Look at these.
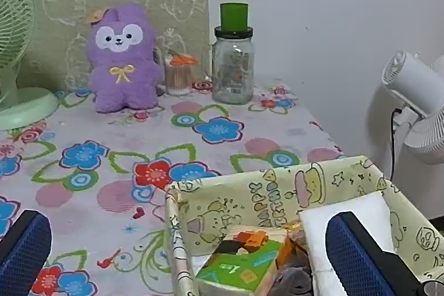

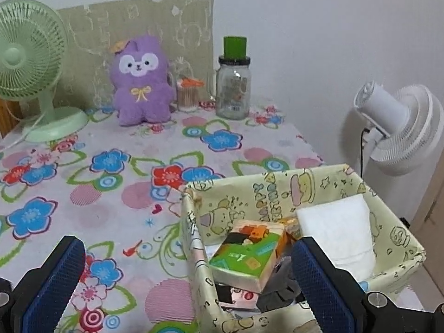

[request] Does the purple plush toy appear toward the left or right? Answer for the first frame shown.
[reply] left
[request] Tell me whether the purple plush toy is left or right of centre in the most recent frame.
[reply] left
